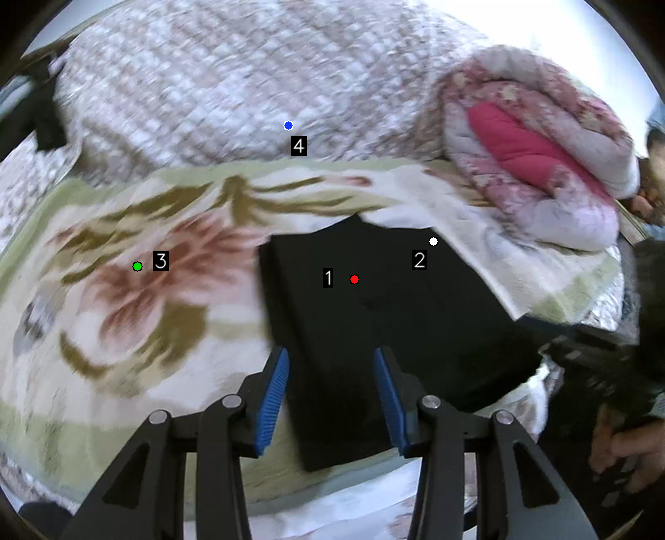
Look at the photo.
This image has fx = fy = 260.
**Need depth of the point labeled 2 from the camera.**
26.2 cm

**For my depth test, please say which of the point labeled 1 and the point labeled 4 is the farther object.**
The point labeled 4

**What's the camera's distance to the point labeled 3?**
23.3 cm

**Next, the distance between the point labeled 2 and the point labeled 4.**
35.2 cm

